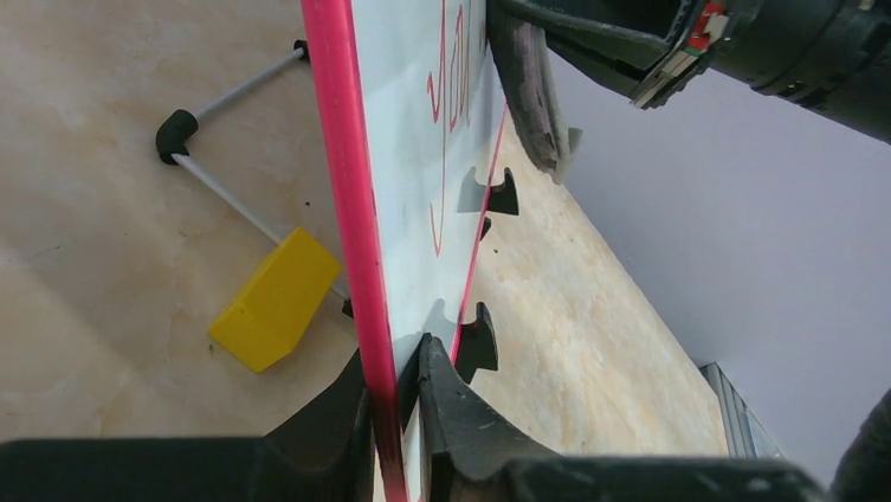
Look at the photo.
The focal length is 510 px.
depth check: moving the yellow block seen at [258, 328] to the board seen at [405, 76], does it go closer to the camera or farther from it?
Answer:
Closer
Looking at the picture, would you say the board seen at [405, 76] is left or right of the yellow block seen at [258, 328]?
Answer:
Right
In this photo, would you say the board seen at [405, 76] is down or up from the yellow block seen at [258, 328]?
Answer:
Up
